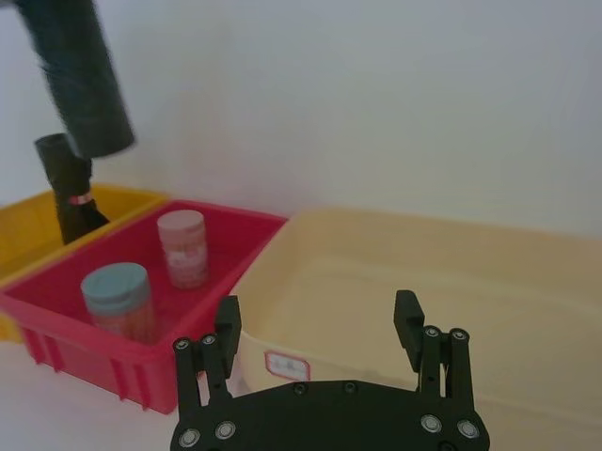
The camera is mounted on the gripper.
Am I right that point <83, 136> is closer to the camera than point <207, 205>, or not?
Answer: Yes
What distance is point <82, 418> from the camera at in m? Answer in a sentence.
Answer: Its depth is about 0.278 metres.
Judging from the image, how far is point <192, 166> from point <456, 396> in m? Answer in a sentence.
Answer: The distance is about 0.450 metres.
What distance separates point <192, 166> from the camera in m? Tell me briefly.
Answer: Close to 0.501 metres.
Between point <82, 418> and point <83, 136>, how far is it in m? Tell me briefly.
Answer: ~0.212 metres
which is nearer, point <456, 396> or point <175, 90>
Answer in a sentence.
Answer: I'd say point <456, 396>.
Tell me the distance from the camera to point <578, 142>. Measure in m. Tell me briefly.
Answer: Around 0.351 metres.
